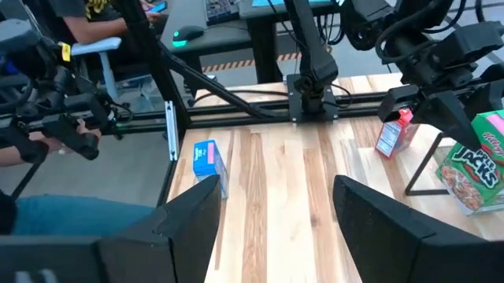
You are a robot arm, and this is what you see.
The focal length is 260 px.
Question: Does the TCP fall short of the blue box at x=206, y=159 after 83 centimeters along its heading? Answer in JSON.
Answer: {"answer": false}

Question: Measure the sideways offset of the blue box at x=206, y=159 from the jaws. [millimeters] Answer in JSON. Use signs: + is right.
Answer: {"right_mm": -108}

